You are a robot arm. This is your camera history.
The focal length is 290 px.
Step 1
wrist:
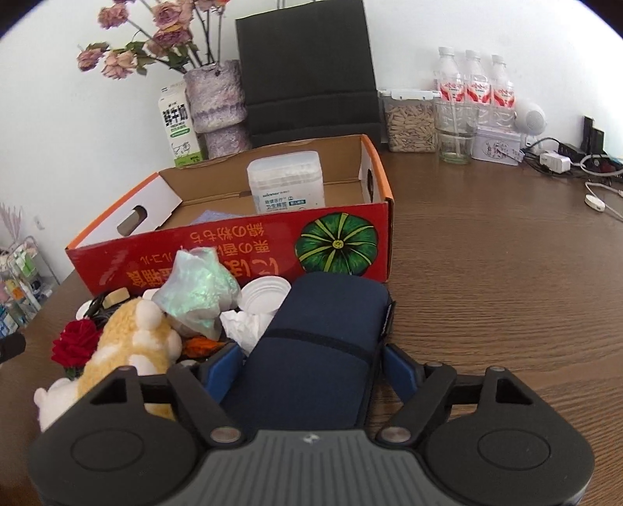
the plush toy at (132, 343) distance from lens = 14 cm.
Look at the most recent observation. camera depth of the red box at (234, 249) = 21 cm.
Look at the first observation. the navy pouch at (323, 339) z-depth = 14 cm.
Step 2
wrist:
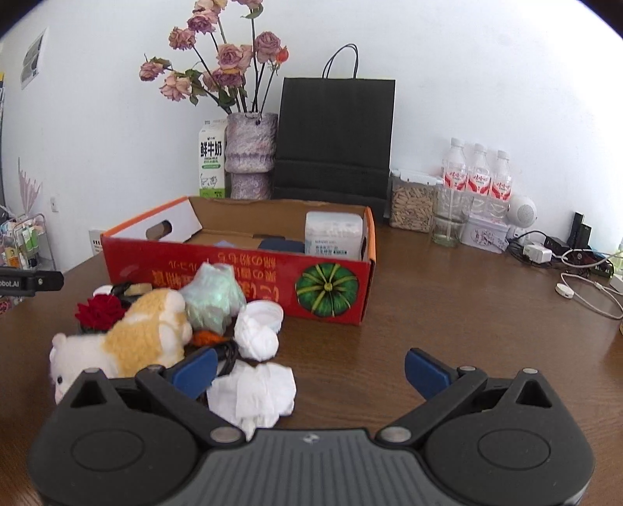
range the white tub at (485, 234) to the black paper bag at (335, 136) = 38 cm.
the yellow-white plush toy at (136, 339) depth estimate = 16 cm.
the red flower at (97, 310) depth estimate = 22 cm.
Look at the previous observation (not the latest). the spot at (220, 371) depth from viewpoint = 11 cm.
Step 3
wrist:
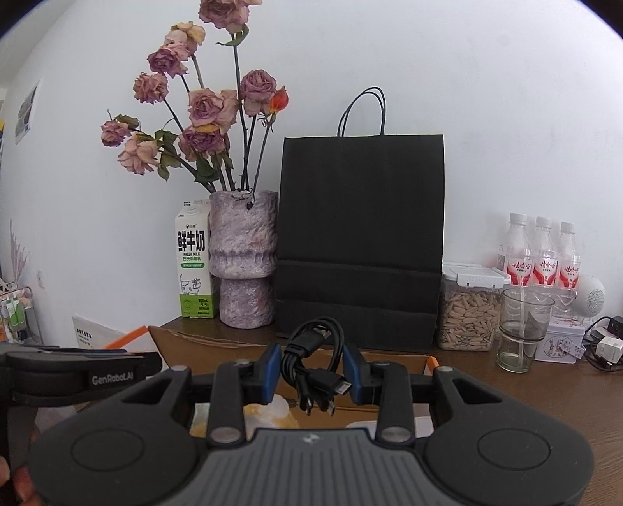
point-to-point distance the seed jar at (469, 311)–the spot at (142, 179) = 80 cm.
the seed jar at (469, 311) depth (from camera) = 39 cm.
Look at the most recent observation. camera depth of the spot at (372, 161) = 39 cm.
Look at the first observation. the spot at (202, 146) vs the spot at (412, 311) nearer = The spot at (412, 311).
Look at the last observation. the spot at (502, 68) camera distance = 36 cm.
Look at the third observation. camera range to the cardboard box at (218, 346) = 30 cm.
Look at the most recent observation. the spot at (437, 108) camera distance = 43 cm.
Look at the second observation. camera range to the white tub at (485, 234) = 53 cm.
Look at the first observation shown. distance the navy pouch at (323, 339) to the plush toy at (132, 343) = 11 cm.
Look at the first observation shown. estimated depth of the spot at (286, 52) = 41 cm.
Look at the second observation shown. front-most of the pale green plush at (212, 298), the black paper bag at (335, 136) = The pale green plush.
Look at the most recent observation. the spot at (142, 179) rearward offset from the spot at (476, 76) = 26 cm.
